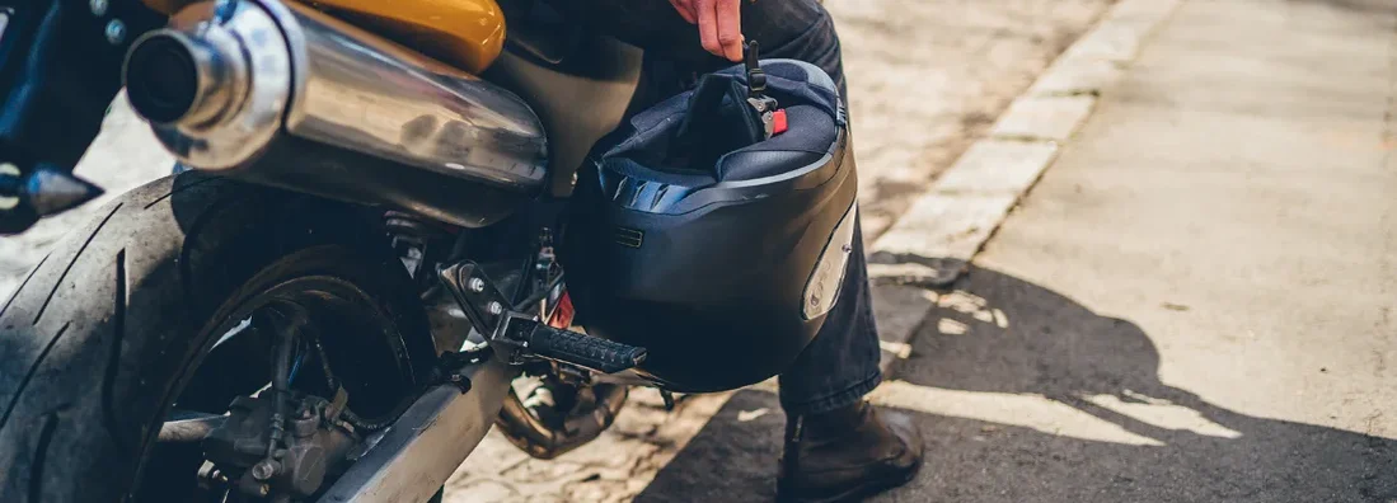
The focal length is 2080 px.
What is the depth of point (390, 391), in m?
1.781
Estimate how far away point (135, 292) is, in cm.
150.0
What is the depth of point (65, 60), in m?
1.484
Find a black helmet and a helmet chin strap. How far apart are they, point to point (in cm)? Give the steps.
Black helmet: at (717, 225), depth ≈ 167.4 cm
Helmet chin strap: at (759, 89), depth ≈ 177.3 cm
Gap across the image ≈ 12.2 cm
Depth gap = 177.3 - 167.4 = 9.9 cm
Total distance = √(gap across the image² + depth gap²) = √(12.2² + 9.9²) = 15.7 cm
